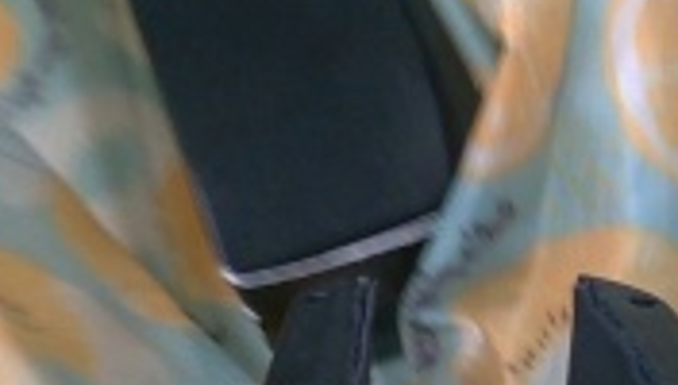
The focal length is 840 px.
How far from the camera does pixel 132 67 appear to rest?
21.6 centimetres

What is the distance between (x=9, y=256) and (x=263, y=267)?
88 millimetres

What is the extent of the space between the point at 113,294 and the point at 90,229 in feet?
0.06

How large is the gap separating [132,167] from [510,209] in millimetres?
96

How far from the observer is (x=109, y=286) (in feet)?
0.61

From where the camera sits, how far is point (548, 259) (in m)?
0.15

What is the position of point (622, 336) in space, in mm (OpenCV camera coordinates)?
(29, 15, 83)

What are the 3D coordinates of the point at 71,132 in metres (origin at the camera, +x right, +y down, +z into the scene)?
(-0.064, -0.014, 0.209)

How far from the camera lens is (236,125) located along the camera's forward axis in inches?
5.70

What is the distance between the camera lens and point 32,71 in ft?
0.72

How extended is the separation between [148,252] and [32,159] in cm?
4.0

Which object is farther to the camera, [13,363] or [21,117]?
[21,117]

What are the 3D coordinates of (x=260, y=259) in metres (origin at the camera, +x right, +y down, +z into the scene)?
(-0.012, 0.011, 0.132)

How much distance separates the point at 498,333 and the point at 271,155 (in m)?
0.05

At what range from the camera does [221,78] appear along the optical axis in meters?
0.15

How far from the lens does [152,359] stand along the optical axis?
0.18m

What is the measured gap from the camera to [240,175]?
0.14 m

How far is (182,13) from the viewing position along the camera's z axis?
159 millimetres
